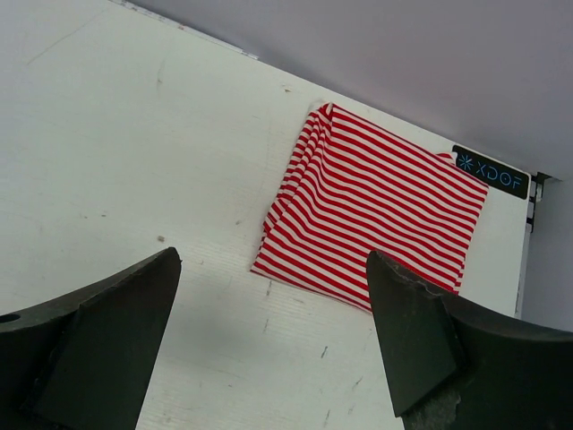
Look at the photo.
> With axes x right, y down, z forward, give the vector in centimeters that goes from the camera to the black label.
(26.8, -5.1, 42.7)
